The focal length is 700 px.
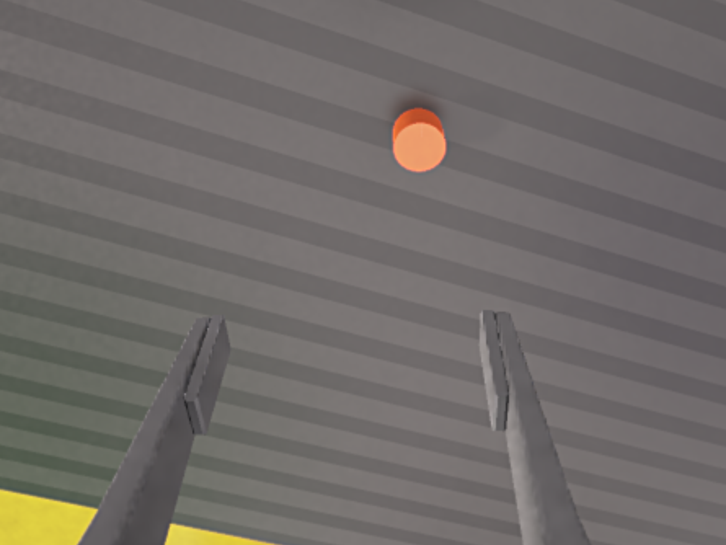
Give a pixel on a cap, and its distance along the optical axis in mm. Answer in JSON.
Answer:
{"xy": [418, 139], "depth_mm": 341}

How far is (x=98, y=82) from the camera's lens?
0.35 m

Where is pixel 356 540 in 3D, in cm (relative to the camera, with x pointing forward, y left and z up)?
(54.9, 0.5, -20.9)

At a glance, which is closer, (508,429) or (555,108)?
(508,429)

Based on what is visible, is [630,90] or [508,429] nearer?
[508,429]

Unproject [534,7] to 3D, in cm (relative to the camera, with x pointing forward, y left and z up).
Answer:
(32.4, -7.9, 12.3)

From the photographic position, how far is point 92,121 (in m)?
0.36

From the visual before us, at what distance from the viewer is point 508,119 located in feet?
1.17

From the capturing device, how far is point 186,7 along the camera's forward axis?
0.33 m

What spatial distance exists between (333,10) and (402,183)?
0.10 meters

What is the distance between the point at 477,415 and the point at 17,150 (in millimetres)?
318

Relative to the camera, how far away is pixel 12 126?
36.3cm

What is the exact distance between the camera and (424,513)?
1.737 feet

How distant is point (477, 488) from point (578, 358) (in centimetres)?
13.6

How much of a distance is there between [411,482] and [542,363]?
139 mm

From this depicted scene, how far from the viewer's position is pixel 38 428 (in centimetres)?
48.5

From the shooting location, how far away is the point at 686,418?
47.0cm
